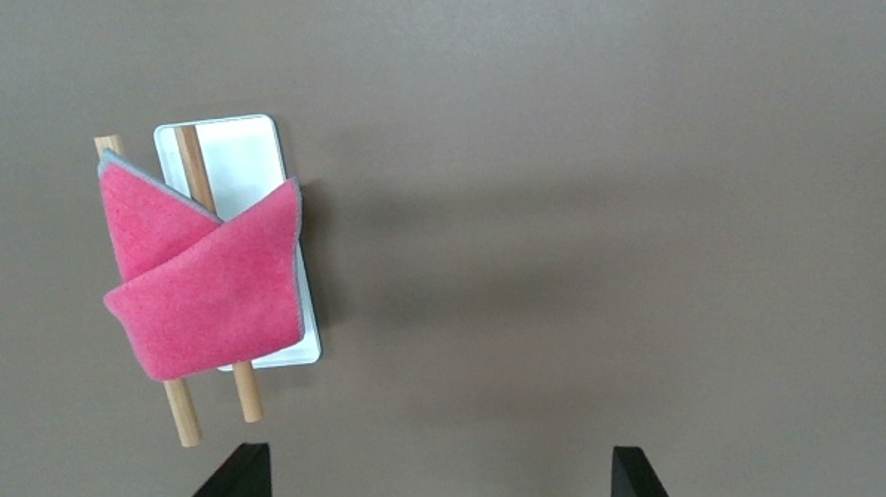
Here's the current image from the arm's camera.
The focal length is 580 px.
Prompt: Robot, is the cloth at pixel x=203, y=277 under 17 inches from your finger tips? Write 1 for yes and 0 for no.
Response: 1

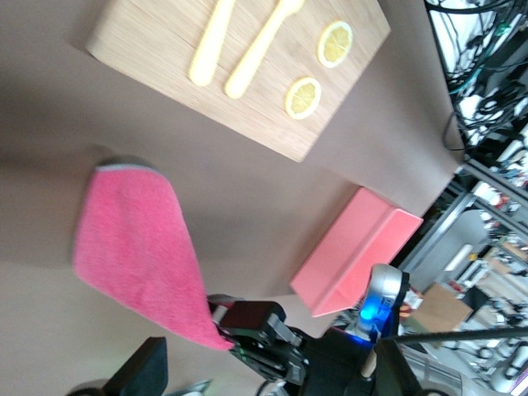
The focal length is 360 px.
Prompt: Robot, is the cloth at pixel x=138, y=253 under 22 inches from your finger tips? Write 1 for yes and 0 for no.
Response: 1

